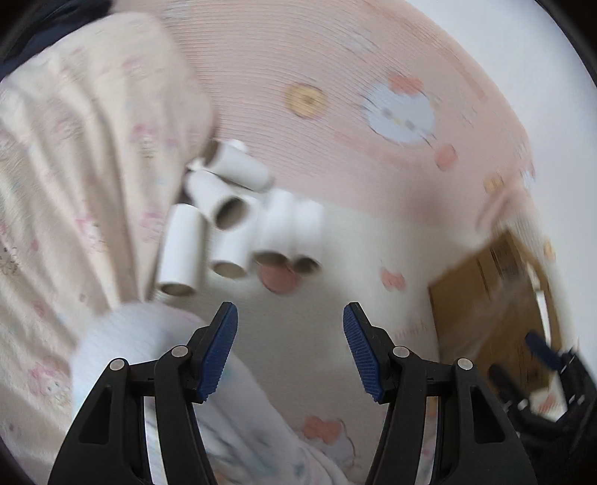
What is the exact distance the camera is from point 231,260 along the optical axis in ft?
0.77

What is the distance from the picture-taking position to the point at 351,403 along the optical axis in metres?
0.22

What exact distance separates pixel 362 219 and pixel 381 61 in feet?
1.00

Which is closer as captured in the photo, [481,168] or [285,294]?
[285,294]

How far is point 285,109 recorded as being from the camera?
335 mm

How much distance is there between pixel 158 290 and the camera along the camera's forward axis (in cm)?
21.7

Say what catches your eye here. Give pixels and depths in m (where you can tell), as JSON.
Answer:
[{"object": "pink-and-cream cartoon-cat bedsheet", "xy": [335, 75], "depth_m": 0.302}, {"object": "pale printed quilt", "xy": [75, 149]}, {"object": "open brown cardboard box", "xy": [492, 298]}]

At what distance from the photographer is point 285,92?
12.44 inches

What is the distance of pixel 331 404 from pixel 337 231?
0.25 metres

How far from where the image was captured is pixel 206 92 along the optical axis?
285mm

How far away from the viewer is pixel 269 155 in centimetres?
37.2

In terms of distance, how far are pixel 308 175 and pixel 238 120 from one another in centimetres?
15.9

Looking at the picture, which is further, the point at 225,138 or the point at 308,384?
the point at 225,138

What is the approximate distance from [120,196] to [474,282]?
1.589 ft

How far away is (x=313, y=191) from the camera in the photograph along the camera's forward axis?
15.42 inches

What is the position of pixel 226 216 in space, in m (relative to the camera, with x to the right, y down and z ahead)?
(-0.077, -0.037, 0.252)

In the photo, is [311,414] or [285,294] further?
[285,294]

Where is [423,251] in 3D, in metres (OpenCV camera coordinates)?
(0.272, 0.006, 0.428)
